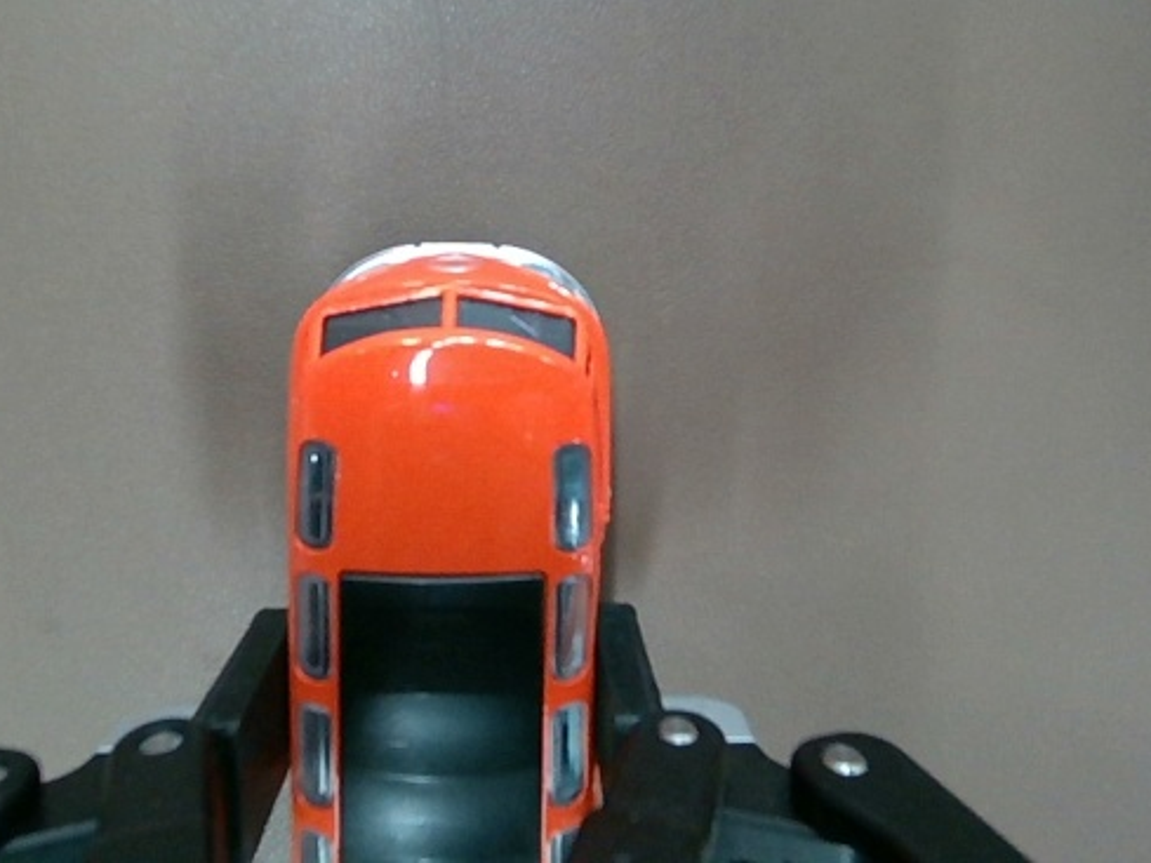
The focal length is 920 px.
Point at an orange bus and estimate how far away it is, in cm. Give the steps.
Position in the image: (453, 370)
Endpoints: (290, 553), (599, 553)
Size in pixels = 599 - 290 = 309 px
Actual size ≈ 4.0 cm
Distance from the camera = focal length · actual size / size in pixels = 920 · 4.0 / 309 = 11.9 cm
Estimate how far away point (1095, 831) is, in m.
0.179
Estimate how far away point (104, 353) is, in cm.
17.1
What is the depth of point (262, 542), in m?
0.173
